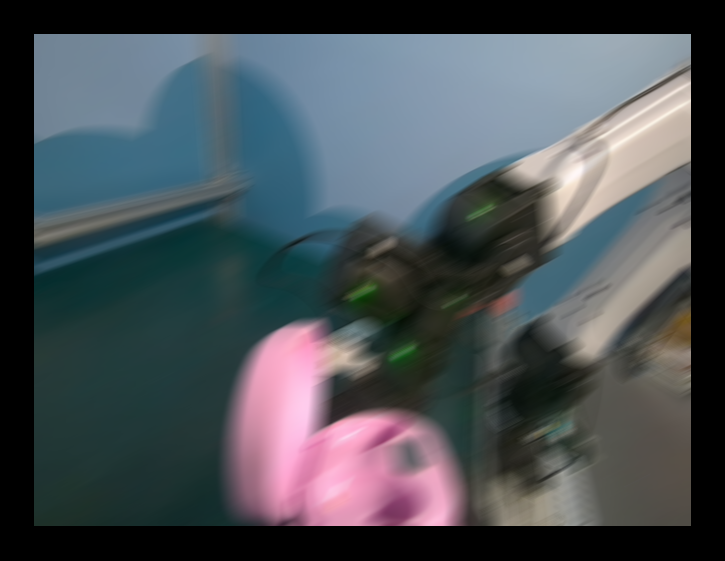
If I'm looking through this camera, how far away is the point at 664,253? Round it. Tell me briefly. 28 cm, roughly.
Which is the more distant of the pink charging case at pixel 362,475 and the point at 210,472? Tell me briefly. The point at 210,472 is more distant.
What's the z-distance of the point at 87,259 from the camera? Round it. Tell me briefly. Looks like 52 cm.
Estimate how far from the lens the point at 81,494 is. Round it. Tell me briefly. About 25 cm.
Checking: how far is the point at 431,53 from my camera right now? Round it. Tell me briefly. It's roughly 52 cm from the lens.
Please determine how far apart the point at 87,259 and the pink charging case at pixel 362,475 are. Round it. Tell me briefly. Roughly 66 cm.
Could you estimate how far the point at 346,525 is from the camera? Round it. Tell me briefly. Close to 6 cm.
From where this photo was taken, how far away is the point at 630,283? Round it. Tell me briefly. Roughly 29 cm from the viewpoint.
